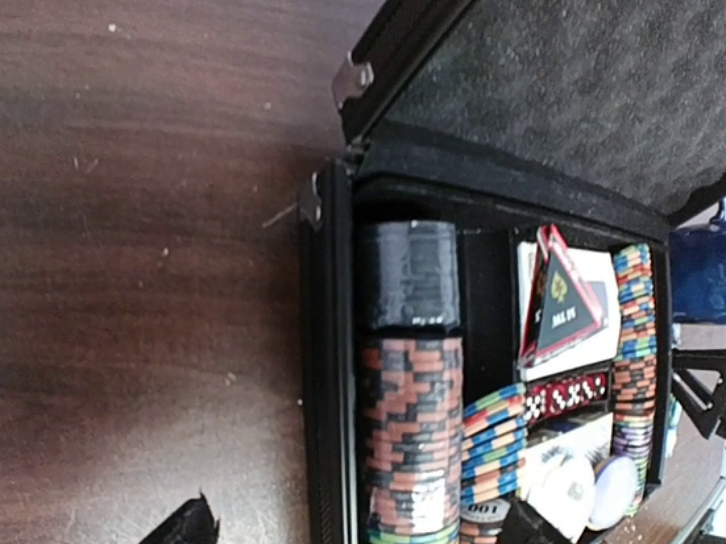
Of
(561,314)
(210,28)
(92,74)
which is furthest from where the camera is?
(561,314)

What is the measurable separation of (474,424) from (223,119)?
0.152 meters

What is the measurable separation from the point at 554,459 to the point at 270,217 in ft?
0.589

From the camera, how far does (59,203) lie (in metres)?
0.121

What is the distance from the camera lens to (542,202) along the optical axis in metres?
0.190

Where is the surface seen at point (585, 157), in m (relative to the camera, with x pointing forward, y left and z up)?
(0.196, -0.110, 0.057)

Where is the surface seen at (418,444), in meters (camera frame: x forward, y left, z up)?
(0.136, -0.018, -0.056)

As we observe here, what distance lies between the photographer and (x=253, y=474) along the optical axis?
148 millimetres

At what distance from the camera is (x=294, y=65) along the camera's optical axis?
0.565 ft

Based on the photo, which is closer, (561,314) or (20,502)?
(20,502)

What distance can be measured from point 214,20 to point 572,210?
0.609 feet

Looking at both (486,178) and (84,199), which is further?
(486,178)

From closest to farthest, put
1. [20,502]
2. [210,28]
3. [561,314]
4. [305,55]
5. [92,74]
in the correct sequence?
1. [20,502]
2. [92,74]
3. [210,28]
4. [305,55]
5. [561,314]

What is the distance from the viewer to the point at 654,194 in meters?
0.252

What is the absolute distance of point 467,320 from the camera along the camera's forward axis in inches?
7.97

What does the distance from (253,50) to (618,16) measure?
13.9 centimetres

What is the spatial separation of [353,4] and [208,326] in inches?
6.48

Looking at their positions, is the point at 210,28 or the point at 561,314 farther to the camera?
the point at 561,314

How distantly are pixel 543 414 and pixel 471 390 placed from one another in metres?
0.052

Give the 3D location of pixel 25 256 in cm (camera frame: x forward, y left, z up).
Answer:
(11.4, 10.8, 0.7)

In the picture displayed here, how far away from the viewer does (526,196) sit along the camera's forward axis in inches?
7.23

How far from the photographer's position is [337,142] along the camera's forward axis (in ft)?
0.591

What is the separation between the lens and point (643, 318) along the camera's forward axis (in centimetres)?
24.1
